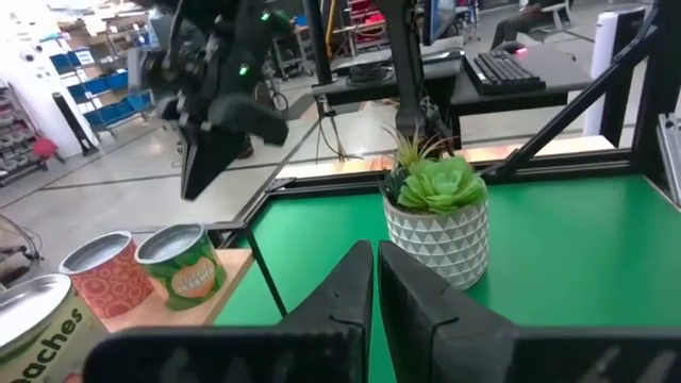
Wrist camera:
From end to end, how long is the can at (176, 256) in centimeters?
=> Around 8.0 centimeters
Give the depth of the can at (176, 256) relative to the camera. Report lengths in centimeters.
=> Around 28.7 centimeters
